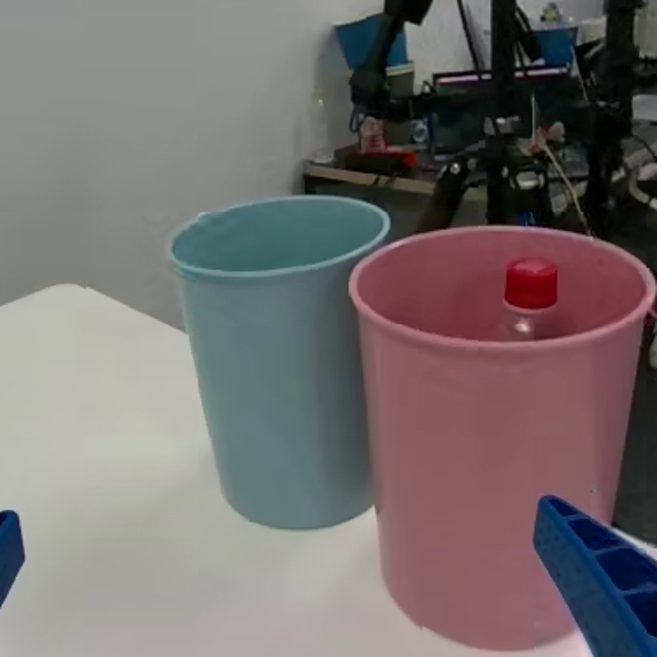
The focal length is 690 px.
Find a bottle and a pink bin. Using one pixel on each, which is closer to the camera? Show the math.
Bottle: at (528, 291), depth ≈ 41.0 cm
Pink bin: at (461, 447), depth ≈ 35.6 cm
Depths: 35.6 < 41.0
Answer: pink bin
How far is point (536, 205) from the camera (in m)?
0.89
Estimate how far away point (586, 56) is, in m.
2.17
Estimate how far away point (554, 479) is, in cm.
35.7
